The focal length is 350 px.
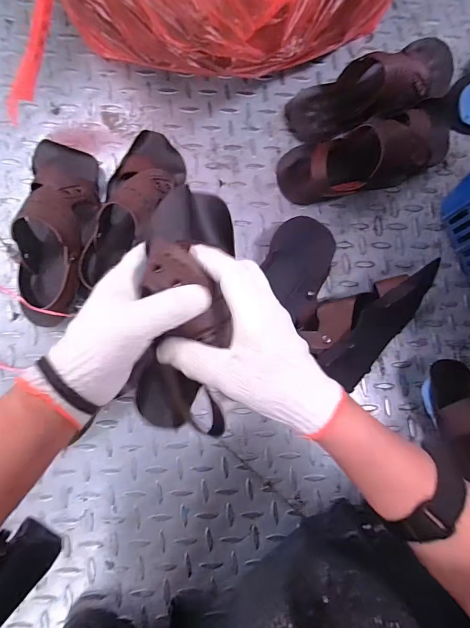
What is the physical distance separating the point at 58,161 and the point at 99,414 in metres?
0.38

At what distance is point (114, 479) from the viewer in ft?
1.55

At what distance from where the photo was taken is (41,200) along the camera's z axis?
0.46 metres

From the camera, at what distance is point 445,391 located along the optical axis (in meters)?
0.51

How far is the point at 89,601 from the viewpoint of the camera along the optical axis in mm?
452

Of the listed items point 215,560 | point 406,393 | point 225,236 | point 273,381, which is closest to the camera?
point 273,381

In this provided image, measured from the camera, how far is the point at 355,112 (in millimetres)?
532

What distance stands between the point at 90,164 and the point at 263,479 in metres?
0.52

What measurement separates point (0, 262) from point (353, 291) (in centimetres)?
52.5

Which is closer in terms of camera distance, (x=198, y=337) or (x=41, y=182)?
(x=198, y=337)

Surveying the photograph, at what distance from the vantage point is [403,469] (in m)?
0.26

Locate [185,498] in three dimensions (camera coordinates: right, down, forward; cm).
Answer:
(-6.8, 25.2, 47.4)

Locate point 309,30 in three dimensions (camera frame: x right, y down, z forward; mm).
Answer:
(102, -391, 478)

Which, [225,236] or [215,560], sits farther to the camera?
[215,560]

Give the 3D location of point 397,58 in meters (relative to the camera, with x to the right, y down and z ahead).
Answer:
(0.229, -0.359, 0.489)

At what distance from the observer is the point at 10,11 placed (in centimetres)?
56.6

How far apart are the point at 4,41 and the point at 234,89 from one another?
37.5 centimetres

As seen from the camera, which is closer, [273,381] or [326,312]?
[273,381]

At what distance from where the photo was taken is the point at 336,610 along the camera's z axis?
1.181ft

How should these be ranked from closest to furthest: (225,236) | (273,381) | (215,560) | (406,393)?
(273,381), (225,236), (215,560), (406,393)

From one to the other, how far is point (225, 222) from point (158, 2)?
12.31 inches

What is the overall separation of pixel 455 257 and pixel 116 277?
52.4cm

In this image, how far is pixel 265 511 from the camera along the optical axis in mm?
478
